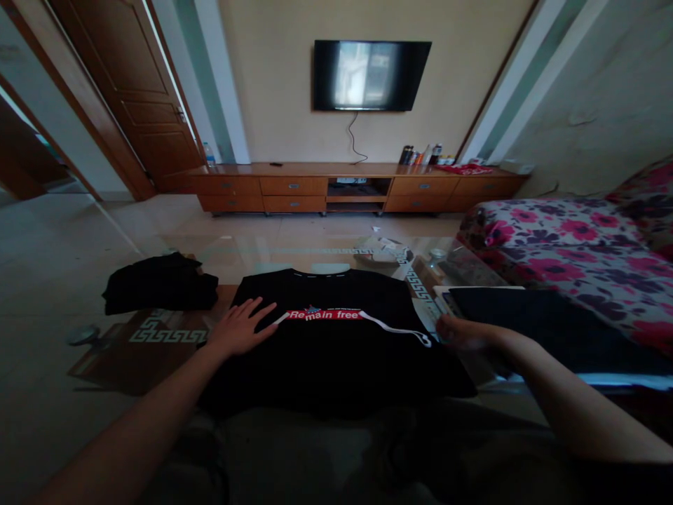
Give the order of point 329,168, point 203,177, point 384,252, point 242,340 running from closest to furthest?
point 242,340
point 384,252
point 203,177
point 329,168

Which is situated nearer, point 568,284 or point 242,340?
point 242,340

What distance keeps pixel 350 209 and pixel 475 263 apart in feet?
3.27

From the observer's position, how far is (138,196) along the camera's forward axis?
1650 mm

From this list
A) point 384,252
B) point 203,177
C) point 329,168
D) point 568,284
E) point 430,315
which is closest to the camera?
point 430,315

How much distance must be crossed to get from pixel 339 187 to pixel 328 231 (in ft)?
1.81

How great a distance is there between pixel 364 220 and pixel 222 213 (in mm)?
1110

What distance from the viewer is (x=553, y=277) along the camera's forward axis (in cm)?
74.7

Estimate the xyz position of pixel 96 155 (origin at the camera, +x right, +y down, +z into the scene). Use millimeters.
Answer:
(-1746, -937, 1410)

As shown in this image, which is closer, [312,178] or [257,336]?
[257,336]

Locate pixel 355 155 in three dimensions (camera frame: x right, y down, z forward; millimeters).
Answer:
(136, -962, 1664)

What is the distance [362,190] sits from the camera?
1743mm

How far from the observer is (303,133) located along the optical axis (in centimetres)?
152.5

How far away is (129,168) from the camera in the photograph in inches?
59.86

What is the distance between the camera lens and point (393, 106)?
217.27 inches

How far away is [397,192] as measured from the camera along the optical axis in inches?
60.97

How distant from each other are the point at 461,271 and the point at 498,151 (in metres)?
1.34

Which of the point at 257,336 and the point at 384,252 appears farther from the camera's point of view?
the point at 384,252

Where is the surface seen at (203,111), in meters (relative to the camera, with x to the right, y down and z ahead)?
(-0.842, -1.180, 1.295)

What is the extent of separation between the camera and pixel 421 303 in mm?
561

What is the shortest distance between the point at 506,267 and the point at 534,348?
0.66 metres

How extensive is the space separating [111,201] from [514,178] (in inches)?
124.52

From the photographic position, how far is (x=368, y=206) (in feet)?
5.66
